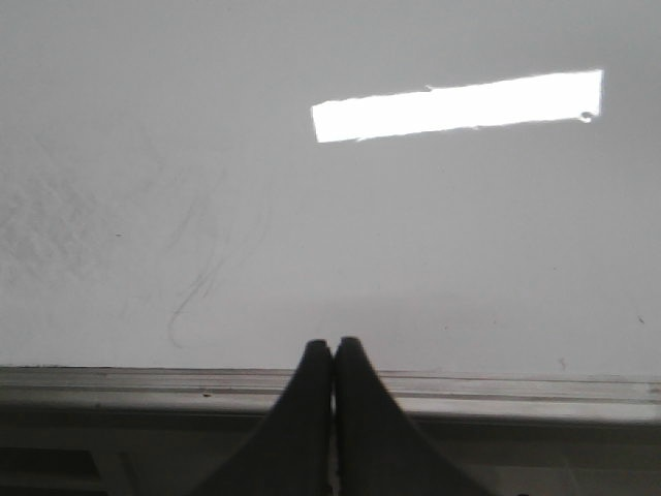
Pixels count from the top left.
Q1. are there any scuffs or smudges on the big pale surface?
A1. yes, a few

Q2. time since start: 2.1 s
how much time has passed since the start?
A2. it's been 2.1 s since the start.

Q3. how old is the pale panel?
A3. can't tell from the photo

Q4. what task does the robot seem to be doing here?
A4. can't really tell, it's just facing a pale surface

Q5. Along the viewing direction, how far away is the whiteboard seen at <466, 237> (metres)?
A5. about 0.234 m

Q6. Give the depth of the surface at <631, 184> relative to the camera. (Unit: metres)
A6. about 0.225 m

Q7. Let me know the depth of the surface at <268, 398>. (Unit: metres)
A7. about 0.230 m

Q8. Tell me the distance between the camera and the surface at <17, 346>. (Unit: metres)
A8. about 0.265 m

